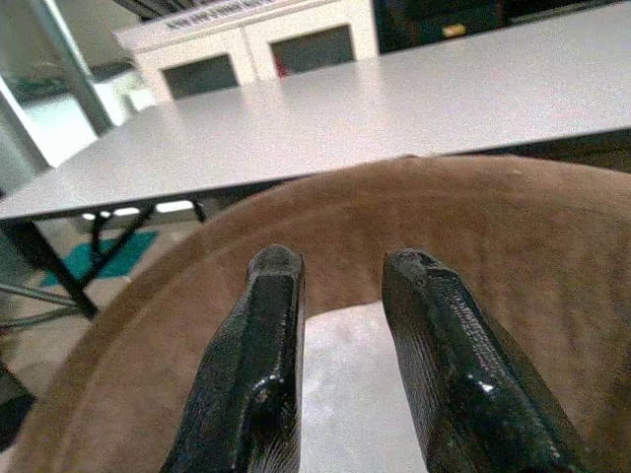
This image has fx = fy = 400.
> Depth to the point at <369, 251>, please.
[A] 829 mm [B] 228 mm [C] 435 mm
[C]
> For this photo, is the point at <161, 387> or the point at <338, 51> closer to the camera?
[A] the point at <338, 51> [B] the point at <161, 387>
[B]
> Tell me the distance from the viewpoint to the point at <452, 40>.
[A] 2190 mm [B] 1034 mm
[B]
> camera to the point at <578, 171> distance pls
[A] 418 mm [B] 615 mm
[A]
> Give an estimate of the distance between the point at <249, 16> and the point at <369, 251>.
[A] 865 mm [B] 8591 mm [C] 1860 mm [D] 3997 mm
[A]
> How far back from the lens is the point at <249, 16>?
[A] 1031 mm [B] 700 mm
[A]
